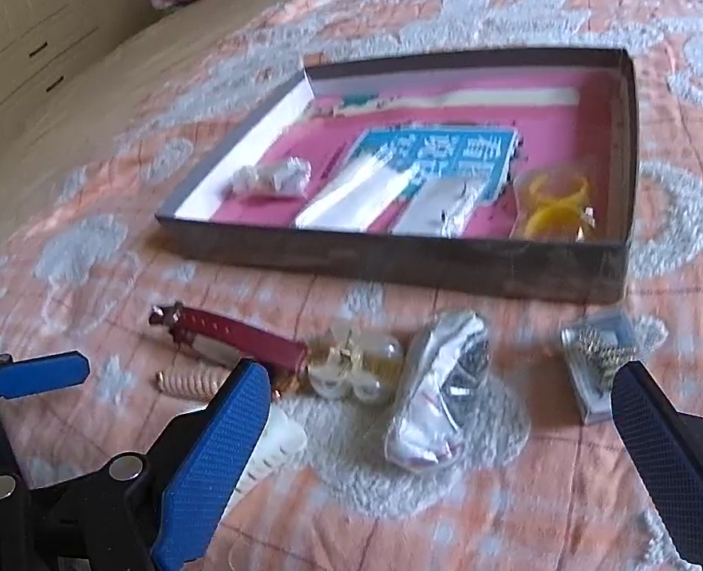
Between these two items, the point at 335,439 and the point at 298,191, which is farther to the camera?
the point at 298,191

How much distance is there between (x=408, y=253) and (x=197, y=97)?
20.01 inches

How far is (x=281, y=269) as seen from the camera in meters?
0.303

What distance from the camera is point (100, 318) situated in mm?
343

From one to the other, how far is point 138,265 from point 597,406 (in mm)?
334

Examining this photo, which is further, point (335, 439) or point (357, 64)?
point (357, 64)

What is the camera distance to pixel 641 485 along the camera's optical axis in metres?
0.155

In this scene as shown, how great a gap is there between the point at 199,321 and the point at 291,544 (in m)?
0.118

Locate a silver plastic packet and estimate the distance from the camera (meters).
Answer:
(445,385), 0.196 meters

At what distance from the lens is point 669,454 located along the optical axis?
0.077 m

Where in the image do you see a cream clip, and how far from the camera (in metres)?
(357, 365), 0.224 metres

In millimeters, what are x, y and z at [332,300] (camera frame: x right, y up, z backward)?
(-11, -8, -276)

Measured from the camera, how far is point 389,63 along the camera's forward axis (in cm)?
41.1

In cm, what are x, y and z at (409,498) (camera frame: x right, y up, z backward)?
(2.1, -9.1, -19.4)

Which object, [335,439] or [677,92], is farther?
[677,92]

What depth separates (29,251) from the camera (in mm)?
476

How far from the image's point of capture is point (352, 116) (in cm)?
41.7

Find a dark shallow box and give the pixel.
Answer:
[397, 257]

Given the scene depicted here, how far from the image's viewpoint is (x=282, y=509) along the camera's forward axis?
0.682 ft

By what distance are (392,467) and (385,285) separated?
103mm

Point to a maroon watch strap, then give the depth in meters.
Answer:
[230,333], 0.241 meters

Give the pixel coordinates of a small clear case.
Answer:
(597, 361)
